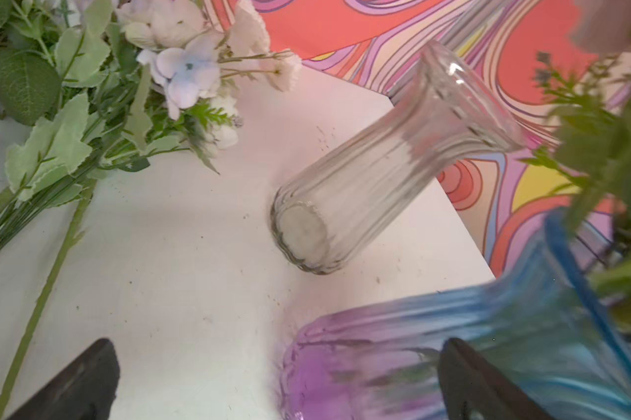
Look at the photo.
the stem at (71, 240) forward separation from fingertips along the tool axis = 13.1 cm
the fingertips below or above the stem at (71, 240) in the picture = below
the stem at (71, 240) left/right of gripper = left
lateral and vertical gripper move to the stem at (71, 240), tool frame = left by 14.5 cm, down by 6.0 cm
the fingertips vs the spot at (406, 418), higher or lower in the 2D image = higher
